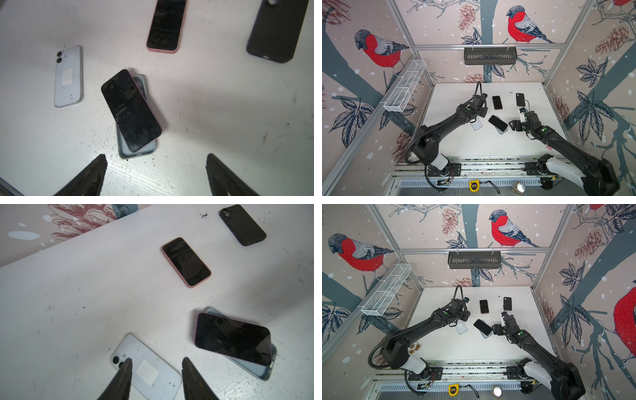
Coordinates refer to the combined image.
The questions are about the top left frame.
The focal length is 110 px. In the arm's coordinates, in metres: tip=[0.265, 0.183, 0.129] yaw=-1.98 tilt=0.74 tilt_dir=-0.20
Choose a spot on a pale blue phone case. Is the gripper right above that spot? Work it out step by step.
Pale blue phone case: at (143, 150)
Where the gripper would land: (167, 141)
Error right in the picture ≈ -0.044 m
Error up in the picture ≈ -0.016 m
Picture right, in the arm's axes = (cos(yaw), sin(yaw)) = (cos(-1.98), sin(-1.98)) = (-0.398, -0.917)
Picture up, in the arm's axes = (-sin(yaw), cos(yaw)) = (0.917, -0.398)
Move = error right × picture right + error up × picture up = -0.044 × (-0.398, -0.917) + (-0.016) × (0.917, -0.398) = (0.003, 0.047) m
Target = tip + move = (0.265, 0.183) + (0.003, 0.047) = (0.268, 0.230) m
Distance to move = √(0.003² + 0.047²) = 0.047 m
Lined up (within 0.02 m)? 0.047 ≥ 0.02, so no
